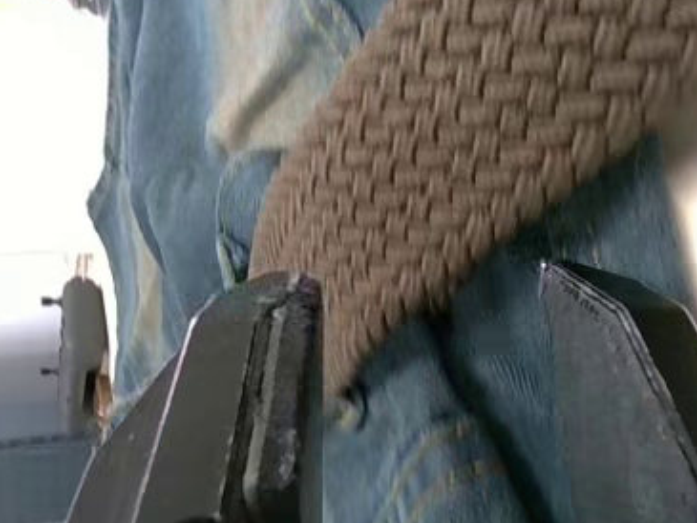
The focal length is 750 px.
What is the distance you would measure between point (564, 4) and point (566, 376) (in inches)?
1.64

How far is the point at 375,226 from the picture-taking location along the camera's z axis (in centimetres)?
11.1

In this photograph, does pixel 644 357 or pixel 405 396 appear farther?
pixel 405 396

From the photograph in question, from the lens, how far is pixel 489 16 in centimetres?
8.6

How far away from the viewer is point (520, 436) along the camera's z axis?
0.107 meters

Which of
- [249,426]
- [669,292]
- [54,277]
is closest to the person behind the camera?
[249,426]

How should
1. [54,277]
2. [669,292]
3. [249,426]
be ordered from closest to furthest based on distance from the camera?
[249,426]
[669,292]
[54,277]

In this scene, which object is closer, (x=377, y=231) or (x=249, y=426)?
(x=249, y=426)

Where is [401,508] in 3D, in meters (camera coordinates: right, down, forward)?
(0.009, 0.042, 0.126)

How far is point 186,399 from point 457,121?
5.0 cm

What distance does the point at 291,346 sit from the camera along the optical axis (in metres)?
0.073

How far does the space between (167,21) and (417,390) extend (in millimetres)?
243

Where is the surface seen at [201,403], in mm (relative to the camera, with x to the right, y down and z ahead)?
(-13, 12, 66)

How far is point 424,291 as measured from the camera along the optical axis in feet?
0.368

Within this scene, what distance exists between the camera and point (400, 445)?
0.125 m

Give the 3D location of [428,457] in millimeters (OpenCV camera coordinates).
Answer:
(13, 31, 118)

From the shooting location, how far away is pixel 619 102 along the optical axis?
3.25 inches

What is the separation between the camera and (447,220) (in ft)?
0.341

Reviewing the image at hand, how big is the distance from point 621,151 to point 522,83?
0.014 metres

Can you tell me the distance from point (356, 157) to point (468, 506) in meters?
0.054

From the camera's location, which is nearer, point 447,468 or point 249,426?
point 249,426

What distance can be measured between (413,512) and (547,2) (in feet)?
0.266

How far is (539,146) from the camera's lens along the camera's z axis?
9.0 centimetres
